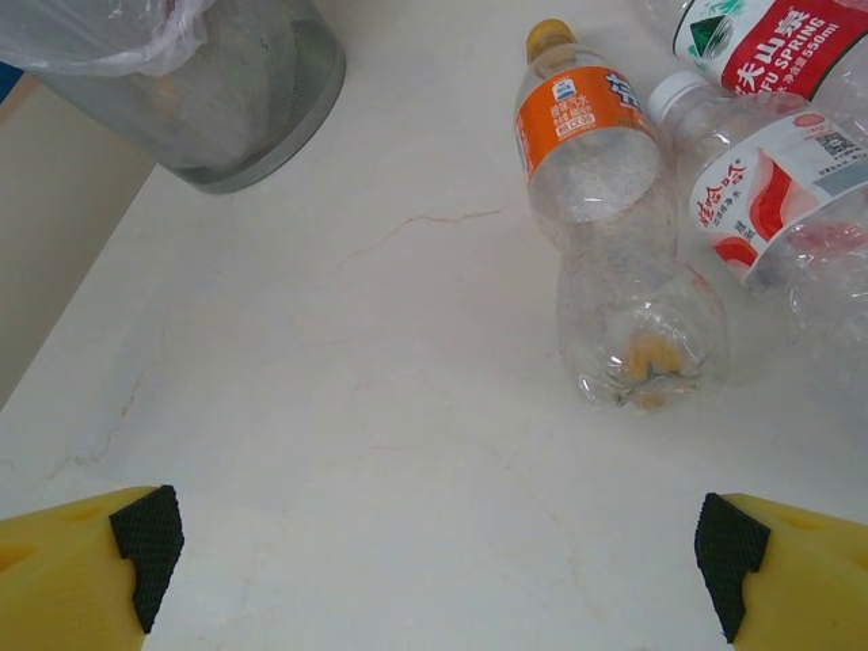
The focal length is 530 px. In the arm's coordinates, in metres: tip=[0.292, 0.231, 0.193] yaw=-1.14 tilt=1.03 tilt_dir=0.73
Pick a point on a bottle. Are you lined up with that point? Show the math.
Bottle: pixel (640, 318)
Where the gripper would land, going straight down: (614, 576)
Offset right in the image ≈ 0.035 m
Offset up in the image ≈ 0.092 m
Image right, in the arm's axes = (cos(yaw), sin(yaw)) = (cos(-1.14), sin(-1.14)) = (0.418, -0.909)
Image up, in the arm's axes = (-sin(yaw), cos(yaw)) = (0.909, 0.418)
Move = offset right × image right + offset up × image up = 0.035 × (0.418, -0.909) + 0.092 × (0.909, 0.418) = (0.098, 0.007) m
Goal = tip + move = (0.292, 0.231) + (0.098, 0.007) = (0.390, 0.238) m
Distance to move = √(0.098² + 0.007²) = 0.098 m
Lined up (within 0.02 m)? 0.098 ≥ 0.02, so no
